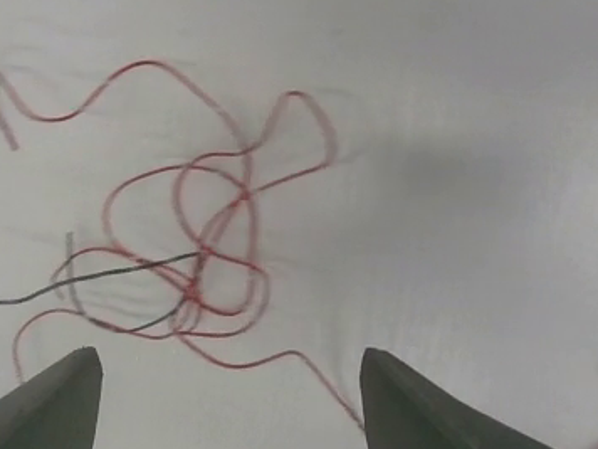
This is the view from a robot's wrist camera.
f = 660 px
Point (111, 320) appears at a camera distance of 30 cm.
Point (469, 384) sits 26 cm from the camera.
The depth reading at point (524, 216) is 25 cm.
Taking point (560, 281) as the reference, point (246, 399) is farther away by 4 cm.
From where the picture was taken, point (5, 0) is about 30 cm away.
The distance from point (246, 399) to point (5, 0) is 21 cm.
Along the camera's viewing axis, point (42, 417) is 10 cm out.
